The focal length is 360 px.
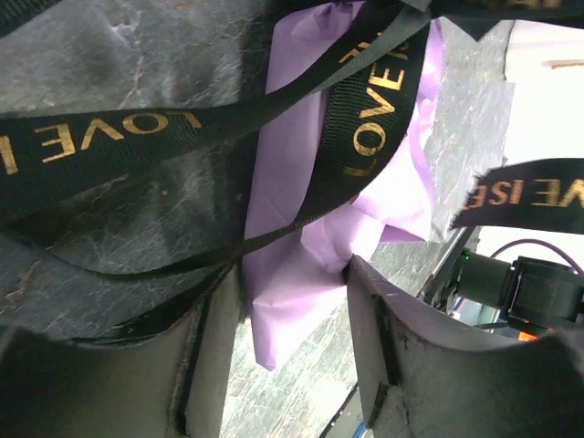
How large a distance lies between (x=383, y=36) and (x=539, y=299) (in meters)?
0.409

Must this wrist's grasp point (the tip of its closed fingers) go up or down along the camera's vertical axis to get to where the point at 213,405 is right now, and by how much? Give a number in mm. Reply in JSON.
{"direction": "down", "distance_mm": 33}

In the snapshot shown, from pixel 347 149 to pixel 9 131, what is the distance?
0.271 ft

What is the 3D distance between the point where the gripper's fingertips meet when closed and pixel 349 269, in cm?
2.4

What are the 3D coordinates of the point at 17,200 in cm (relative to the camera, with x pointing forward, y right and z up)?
(8.1, -6.4, 0.5)

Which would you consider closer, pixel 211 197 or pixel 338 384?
pixel 211 197

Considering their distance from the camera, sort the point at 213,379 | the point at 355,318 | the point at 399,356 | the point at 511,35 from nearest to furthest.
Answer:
the point at 399,356 < the point at 213,379 < the point at 355,318 < the point at 511,35

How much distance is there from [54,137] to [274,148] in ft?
0.199

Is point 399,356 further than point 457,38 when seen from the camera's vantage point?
No

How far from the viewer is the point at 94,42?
9.1 centimetres

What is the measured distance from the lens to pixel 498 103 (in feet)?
1.589

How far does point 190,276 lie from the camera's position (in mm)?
135

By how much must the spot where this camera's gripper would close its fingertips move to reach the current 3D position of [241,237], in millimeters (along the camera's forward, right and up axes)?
(2, -22, 11)

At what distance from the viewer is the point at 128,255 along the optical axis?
0.370ft

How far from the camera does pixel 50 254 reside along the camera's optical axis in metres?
0.094

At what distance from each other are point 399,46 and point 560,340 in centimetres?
9.3

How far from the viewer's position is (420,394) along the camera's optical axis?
0.061 metres

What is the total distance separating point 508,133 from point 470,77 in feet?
1.146

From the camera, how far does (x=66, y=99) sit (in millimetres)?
89

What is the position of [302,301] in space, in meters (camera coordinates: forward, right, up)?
(0.140, 0.002, -0.032)

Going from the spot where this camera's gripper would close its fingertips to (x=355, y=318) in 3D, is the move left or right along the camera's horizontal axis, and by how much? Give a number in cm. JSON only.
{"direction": "right", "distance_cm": 2.2}

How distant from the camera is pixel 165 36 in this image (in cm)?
10.5

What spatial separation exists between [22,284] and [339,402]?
0.258 m

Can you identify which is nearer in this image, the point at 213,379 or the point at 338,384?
the point at 213,379

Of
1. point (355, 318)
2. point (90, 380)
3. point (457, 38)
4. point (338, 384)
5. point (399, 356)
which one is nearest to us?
point (90, 380)

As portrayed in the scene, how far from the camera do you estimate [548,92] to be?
0.570 metres

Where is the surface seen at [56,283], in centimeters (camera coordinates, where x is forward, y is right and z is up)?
(9.8, -6.7, -1.7)
